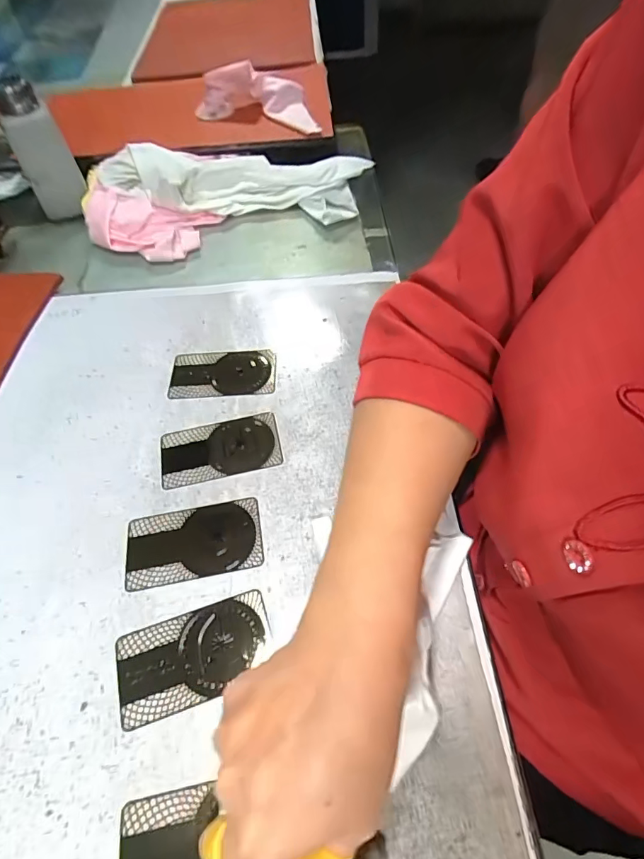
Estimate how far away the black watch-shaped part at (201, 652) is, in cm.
26.1
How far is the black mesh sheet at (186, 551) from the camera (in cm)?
30.1
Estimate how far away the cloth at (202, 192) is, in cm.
52.2
